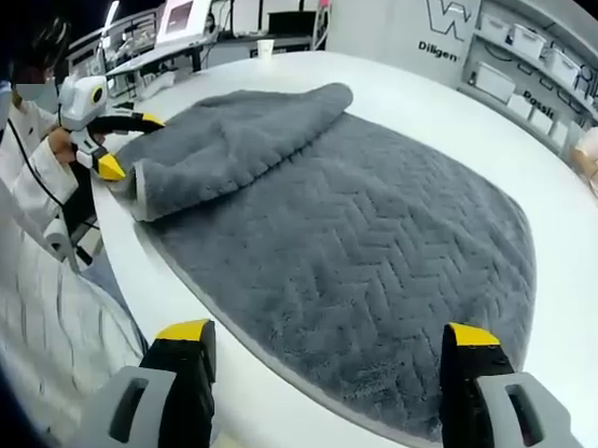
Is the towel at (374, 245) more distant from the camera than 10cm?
Yes
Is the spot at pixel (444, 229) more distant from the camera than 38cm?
No
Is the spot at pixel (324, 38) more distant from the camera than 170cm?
Yes
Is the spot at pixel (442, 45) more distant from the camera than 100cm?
Yes
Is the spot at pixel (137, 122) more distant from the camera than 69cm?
No
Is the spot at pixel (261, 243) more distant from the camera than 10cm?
Yes
